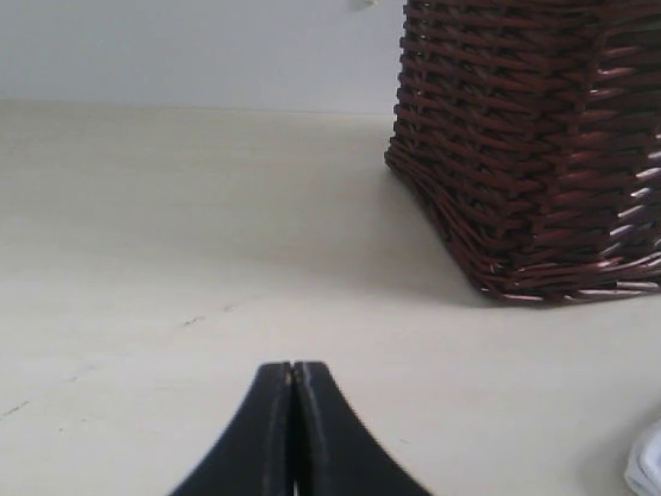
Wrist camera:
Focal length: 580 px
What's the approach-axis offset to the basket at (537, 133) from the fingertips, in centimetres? 25.3 centimetres
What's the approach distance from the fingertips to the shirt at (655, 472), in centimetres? 14.7 centimetres
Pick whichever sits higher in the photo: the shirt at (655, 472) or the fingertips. the fingertips
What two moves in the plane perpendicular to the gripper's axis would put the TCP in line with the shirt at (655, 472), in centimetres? 19.1 centimetres right; 14.5 centimetres down
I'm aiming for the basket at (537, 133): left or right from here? right
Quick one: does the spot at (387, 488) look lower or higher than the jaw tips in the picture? lower
